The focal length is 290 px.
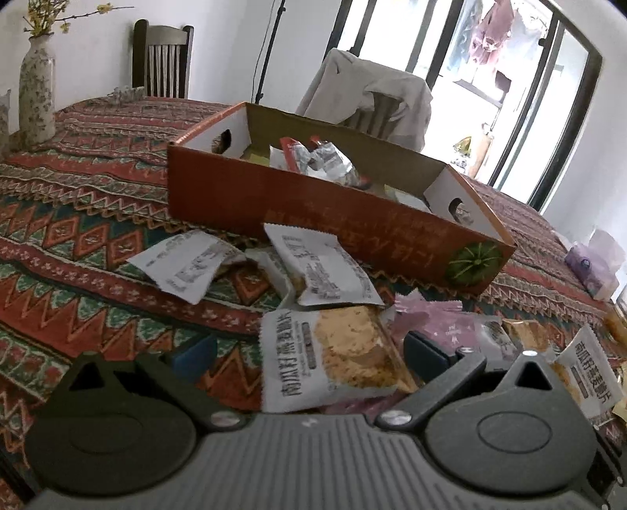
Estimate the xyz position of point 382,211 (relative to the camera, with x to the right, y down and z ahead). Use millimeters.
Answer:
(55, -40, 223)

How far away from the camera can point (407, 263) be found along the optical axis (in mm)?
258

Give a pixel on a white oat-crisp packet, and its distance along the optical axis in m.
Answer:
[333,353], 0.140 m

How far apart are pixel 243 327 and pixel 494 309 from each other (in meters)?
0.259

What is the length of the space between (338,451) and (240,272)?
0.183 m

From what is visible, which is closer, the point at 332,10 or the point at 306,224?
the point at 306,224

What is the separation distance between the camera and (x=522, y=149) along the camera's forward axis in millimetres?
1976

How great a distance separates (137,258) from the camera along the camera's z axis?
0.578 ft

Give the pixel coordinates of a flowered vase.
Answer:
[37,94]

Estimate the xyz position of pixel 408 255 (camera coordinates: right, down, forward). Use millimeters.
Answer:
(86, -5, 252)

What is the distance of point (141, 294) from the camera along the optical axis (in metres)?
0.176

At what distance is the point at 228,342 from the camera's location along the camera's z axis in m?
0.170

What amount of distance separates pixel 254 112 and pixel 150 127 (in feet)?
0.643

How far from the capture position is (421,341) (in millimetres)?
120

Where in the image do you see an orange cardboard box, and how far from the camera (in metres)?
(314, 212), 0.230 metres

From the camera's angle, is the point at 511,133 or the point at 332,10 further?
the point at 511,133

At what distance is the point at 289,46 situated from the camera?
149.0cm

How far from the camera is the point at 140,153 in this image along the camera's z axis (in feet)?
1.072

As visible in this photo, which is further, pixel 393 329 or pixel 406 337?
pixel 393 329

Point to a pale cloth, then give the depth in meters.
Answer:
(368,98), 1.076 meters

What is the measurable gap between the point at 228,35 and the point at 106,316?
1.820 metres
